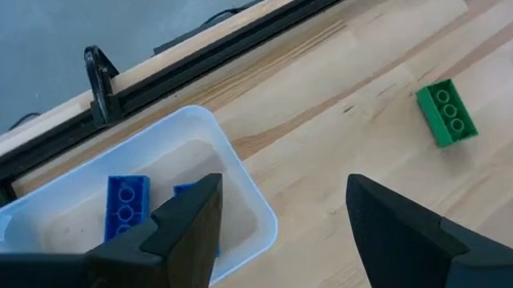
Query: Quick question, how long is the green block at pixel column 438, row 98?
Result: 2.5 inches
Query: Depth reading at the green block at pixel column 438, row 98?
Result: 13.2 inches
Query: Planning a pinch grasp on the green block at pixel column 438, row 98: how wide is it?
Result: 1.5 inches
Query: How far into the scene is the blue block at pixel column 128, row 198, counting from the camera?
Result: 11.6 inches
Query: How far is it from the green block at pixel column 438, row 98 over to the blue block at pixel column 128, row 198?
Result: 12.4 inches
